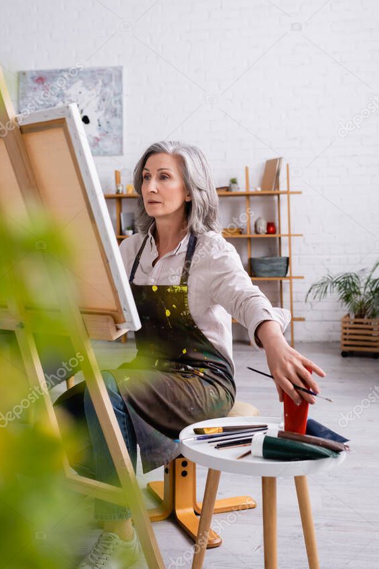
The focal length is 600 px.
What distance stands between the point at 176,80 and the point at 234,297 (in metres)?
3.97

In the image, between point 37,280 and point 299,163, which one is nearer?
point 37,280

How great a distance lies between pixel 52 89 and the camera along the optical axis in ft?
17.3

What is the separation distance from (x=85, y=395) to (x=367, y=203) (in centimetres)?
394

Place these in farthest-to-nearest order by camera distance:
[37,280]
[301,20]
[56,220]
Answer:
[301,20] > [37,280] > [56,220]

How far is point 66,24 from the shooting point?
522cm

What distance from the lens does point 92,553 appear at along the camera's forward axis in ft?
4.86

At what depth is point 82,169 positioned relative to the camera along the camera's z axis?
1.08 meters

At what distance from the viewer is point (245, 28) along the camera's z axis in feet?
16.4

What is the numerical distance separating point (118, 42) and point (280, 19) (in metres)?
1.39

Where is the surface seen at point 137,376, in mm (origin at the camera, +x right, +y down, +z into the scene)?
(-138, 244, 1572)

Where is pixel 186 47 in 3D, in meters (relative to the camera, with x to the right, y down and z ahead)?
(-0.03, -2.02, 5.07)

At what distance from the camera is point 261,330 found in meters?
1.37

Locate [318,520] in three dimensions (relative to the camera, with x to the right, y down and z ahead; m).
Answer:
(0.41, 0.74, 1.89)

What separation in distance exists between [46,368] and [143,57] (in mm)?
3938

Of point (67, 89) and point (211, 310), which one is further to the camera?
point (67, 89)

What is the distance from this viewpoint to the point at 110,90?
5.18m

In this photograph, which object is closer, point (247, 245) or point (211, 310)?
point (211, 310)

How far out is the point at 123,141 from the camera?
17.2 feet

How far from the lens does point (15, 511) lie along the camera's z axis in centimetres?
34

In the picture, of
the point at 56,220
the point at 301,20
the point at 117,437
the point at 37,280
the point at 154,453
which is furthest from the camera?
the point at 301,20

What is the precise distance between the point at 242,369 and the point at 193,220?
246 cm

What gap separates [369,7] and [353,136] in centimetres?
102
